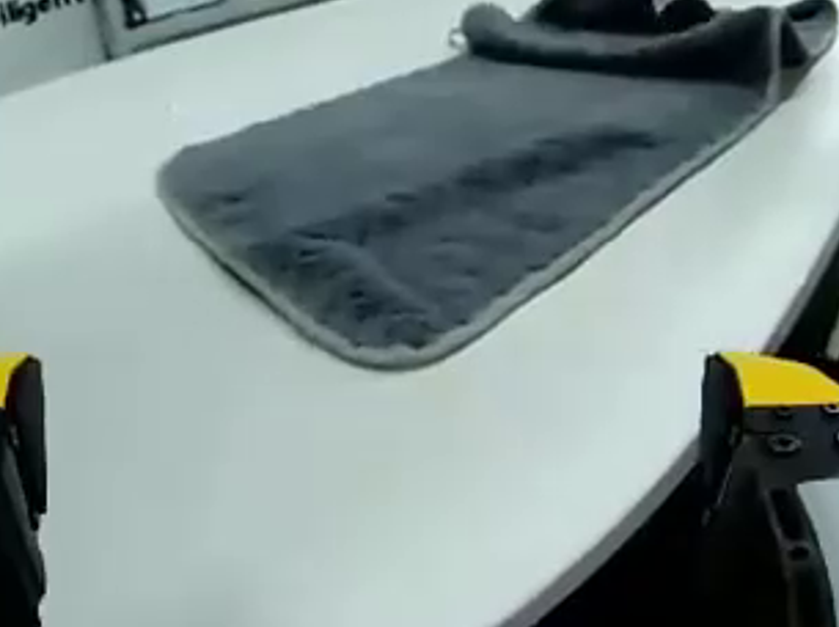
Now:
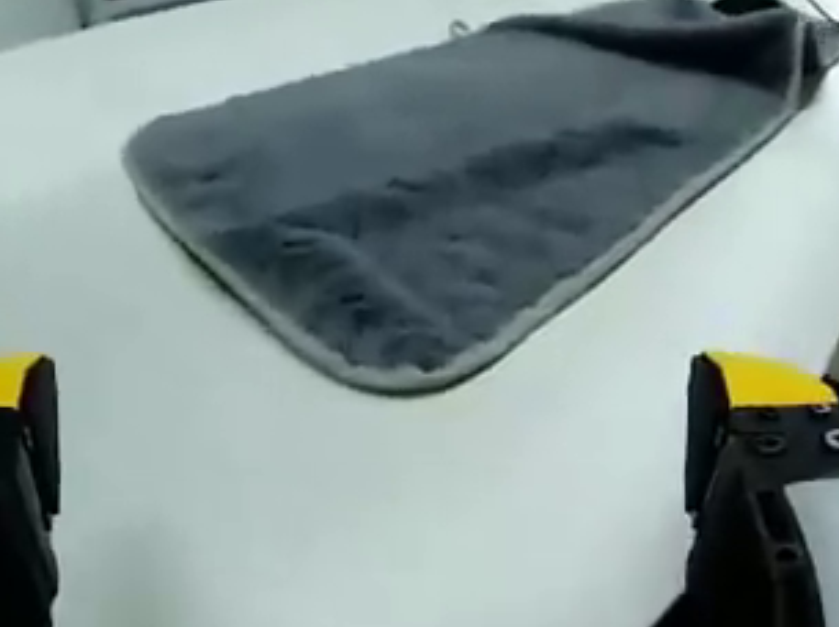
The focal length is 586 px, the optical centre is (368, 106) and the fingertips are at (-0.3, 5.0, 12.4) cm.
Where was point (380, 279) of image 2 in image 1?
[381, 278]
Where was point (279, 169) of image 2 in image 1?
[293, 189]
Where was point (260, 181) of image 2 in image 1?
[279, 201]
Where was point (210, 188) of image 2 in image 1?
[237, 209]
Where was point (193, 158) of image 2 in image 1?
[221, 182]
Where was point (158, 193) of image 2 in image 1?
[193, 215]
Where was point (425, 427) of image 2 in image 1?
[414, 394]
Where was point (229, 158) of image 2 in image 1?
[254, 182]
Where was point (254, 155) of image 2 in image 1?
[273, 178]
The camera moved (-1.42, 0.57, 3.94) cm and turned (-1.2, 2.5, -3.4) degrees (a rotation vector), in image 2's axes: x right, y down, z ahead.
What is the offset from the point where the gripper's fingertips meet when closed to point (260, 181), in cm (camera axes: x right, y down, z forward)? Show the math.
Same point in image 1: (279, 201)
Lens distortion: small
With the camera's turn undone = (279, 201) rotated by (1.2, -2.5, 3.4) degrees = (248, 183)
Shift in x = 248 - 260 = -12 px
Pixels from centre = 248 - 368 = -120 px
Depth = (focal length * move right - pixels from centre * move ahead) / shift = (586 * (-1.42) - (-120) * 3.94) / (-12) = (-832.12 - (-472.8)) / (-12) = -359.32 / (-12) = 29.9 cm
Right of the camera = (x - centre x) * depth / focal length = (260 - 368) * 29.9 / 586 = -5.5 cm
Down from the camera = (y - centre y) * depth / focal length = (181 - 106) * 29.9 / 586 = 3.8 cm
Offset = (right, down, depth) - fingertips = (-5.5, 3.8, 29.9) - (-0.3, 5.0, 12.4) = (-5.2, -1.2, 17.5) cm
Is that point where the fingertips would close? no
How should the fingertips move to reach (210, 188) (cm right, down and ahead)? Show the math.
Same point in image 1: (237, 209)
Lens distortion: small
With the camera's turn undone = (237, 209) rotated by (1.2, -2.5, 3.4) degrees = (205, 189)
Shift in x = 205 - 210 = -5 px, too small to triangulate
Estimated depth ~ 29.4 cm
Right of the camera ~ -8.2 cm
Down from the camera ~ 4.2 cm
Offset = (right, down, depth) - fingertips = (-8.2, 4.2, 29.4) - (-0.3, 5.0, 12.4) = (-7.9, -0.8, 17.0) cm
Is that point where the fingertips would close? no
